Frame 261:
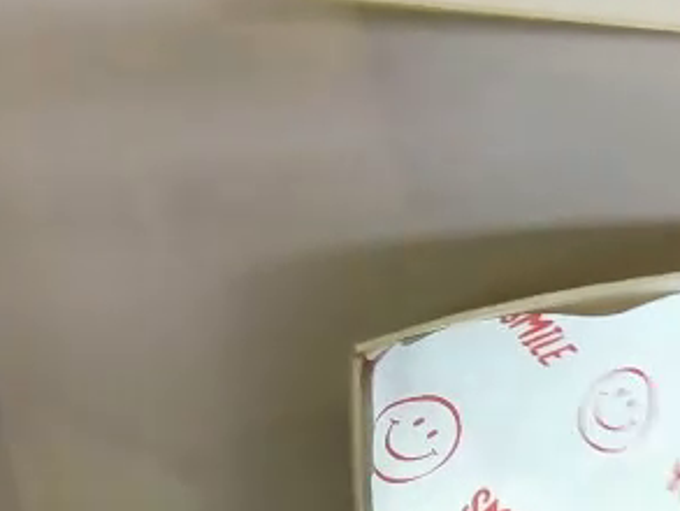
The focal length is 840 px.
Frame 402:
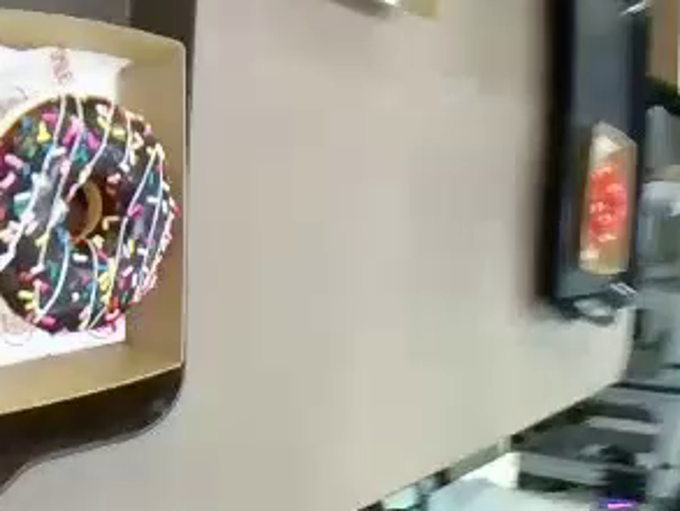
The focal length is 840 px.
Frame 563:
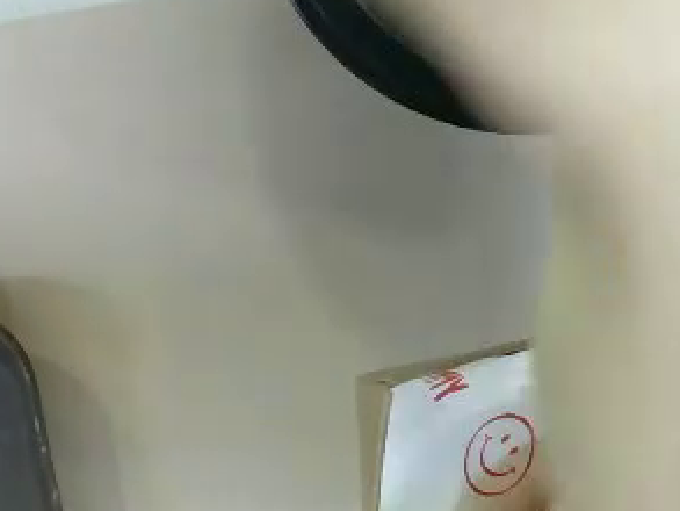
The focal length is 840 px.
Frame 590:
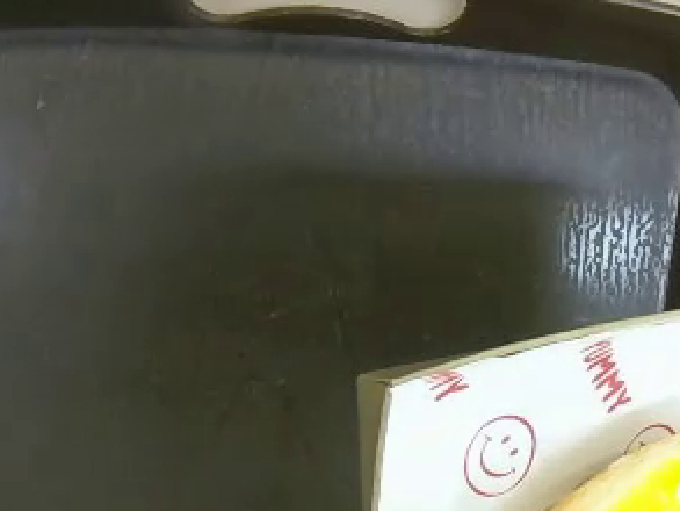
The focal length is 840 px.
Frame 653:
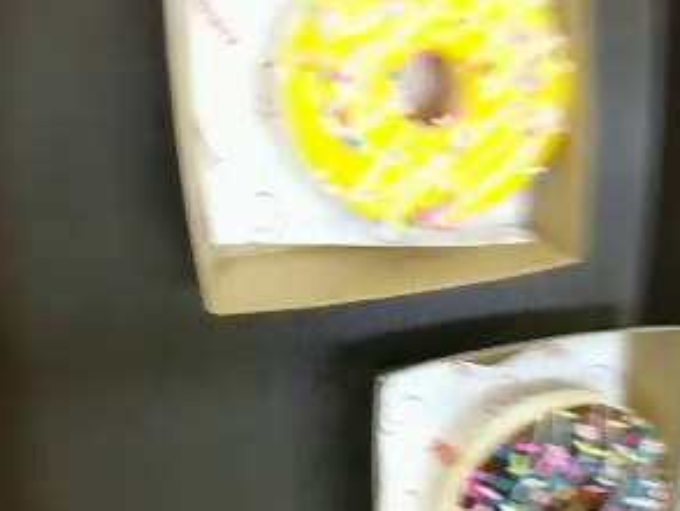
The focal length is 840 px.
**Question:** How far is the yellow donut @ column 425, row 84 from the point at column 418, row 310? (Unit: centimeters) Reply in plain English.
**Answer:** Somewhere around 9.2 centimetres.

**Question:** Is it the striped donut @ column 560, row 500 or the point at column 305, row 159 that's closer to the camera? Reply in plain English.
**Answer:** The point at column 305, row 159 is in front.

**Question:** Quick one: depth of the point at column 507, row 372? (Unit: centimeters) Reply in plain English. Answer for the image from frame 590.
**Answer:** I'd estimate 14.9 centimetres.

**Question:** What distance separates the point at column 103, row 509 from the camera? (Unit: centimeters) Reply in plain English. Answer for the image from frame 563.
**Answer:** Depth: 33.3 centimetres.

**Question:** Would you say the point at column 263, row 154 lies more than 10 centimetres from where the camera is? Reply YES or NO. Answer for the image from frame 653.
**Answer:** YES

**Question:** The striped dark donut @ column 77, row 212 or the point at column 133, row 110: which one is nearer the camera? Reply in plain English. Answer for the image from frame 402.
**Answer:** The striped dark donut @ column 77, row 212, by the look of it.

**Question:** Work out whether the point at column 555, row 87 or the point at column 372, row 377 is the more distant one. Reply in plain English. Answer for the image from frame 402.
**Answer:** The point at column 555, row 87 is deeper.

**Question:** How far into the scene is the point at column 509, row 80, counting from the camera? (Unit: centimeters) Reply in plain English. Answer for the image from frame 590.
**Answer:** I'd say 27.6 centimetres.

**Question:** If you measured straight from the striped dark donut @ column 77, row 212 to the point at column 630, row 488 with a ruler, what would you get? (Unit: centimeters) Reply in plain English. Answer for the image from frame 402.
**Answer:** Roughly 242.9 centimetres in a straight line.

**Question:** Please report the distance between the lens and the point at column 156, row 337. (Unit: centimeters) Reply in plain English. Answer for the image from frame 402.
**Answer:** About 36.8 centimetres.

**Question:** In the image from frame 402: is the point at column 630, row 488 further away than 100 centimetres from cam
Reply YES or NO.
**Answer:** YES

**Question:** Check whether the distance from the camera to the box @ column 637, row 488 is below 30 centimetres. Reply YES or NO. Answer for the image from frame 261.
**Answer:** YES

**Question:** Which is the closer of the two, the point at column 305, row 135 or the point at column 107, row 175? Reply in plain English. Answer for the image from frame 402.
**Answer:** The point at column 107, row 175, by the look of it.

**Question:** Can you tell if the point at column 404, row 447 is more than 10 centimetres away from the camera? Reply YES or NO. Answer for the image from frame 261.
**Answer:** YES

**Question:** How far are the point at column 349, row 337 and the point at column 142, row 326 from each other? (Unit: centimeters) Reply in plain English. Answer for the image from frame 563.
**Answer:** They're about 8.1 centimetres apart.

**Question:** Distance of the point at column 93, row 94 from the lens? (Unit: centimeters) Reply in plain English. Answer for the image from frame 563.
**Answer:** Depth: 30.9 centimetres.

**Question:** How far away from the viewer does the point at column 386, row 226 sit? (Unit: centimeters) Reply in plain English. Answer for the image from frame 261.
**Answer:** About 16.2 centimetres from the camera.

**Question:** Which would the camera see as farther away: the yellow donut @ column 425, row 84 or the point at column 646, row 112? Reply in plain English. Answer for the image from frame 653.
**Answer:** The point at column 646, row 112 is the farther one.

